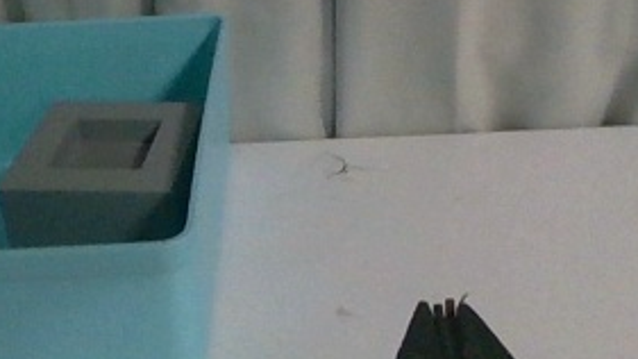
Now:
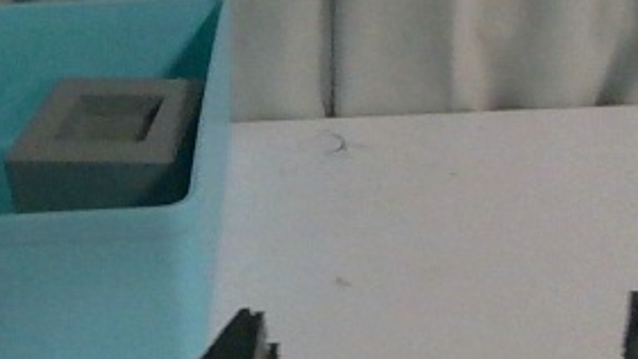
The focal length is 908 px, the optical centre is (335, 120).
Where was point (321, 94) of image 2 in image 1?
[322, 114]
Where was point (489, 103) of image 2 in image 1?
[493, 123]
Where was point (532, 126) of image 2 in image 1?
[538, 146]
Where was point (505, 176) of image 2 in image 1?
[510, 199]
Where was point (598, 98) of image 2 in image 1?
[604, 118]
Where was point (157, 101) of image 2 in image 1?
[154, 126]
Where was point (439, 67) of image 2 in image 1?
[442, 86]
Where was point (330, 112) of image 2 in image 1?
[331, 133]
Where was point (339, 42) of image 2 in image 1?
[340, 61]
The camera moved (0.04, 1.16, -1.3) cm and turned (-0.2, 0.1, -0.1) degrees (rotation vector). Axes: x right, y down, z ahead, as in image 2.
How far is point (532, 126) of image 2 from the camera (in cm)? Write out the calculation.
In image 1: (538, 146)
Lens distortion: small
Corrected for the turn = (538, 146) rotated by (0.2, -0.1, 0.1) degrees = (536, 143)
Shift in y = 143 - 126 = 17 px
Pixels from centre = 143 - 120 = 23 px
Depth = (focal length × move down - pixels from centre × move ahead) / shift = (908 × 1.16 - 23 × (-1.3)) / 17 = (1053.28 - (-29.9)) / 17 = 1083.18 / 17 = 63.7 cm
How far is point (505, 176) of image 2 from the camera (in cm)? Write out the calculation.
In image 1: (510, 199)
Lens distortion: small
Corrected for the turn = (510, 199) rotated by (0.2, -0.1, 0.1) degrees = (508, 196)
Shift in y = 196 - 176 = 20 px
Pixels from centre = 196 - 120 = 76 px
Depth = (focal length × move down - pixels from centre × move ahead) / shift = (908 × 1.16 - 76 × (-1.3)) / 20 = (1053.28 - (-98.8)) / 20 = 1152.08 / 20 = 57.6 cm
